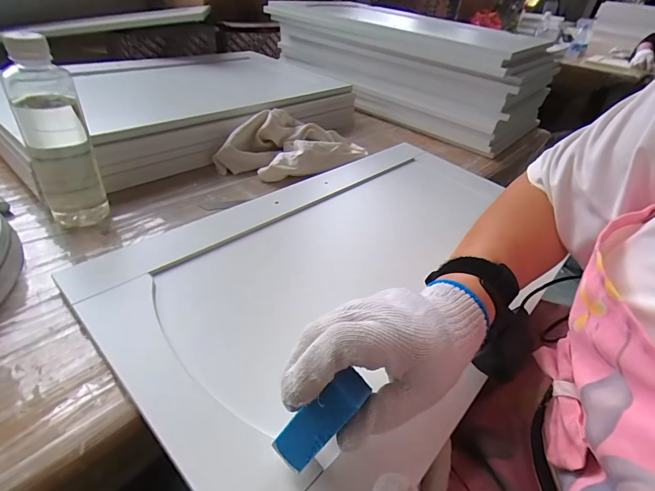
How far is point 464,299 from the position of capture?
0.869 ft

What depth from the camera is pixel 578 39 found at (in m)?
1.92

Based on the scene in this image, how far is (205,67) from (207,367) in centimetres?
70.7

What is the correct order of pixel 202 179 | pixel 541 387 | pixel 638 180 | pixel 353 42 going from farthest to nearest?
pixel 353 42 → pixel 202 179 → pixel 541 387 → pixel 638 180

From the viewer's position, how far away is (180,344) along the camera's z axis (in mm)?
303

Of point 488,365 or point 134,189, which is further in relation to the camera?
point 134,189

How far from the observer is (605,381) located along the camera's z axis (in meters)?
0.20

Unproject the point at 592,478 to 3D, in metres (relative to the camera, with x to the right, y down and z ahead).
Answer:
(0.151, 0.133, 0.208)

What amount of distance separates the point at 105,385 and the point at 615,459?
0.32 m

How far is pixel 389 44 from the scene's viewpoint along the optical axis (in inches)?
28.56

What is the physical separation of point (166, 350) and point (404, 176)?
0.45 meters

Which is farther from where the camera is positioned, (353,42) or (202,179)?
(353,42)

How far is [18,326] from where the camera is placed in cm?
30.9

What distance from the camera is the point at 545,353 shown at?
10.97 inches

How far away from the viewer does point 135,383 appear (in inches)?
10.51

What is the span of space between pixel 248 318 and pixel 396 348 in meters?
0.19

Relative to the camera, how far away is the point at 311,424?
21.7cm

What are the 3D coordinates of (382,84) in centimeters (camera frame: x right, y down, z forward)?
(11.9, -35.0, 79.6)

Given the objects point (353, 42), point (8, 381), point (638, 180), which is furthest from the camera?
point (353, 42)

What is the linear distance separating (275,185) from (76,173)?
0.25 meters

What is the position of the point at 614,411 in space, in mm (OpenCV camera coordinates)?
(145, 84, 184)

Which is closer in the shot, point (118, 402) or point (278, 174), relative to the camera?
point (118, 402)

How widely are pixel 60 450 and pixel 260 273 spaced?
22.0cm
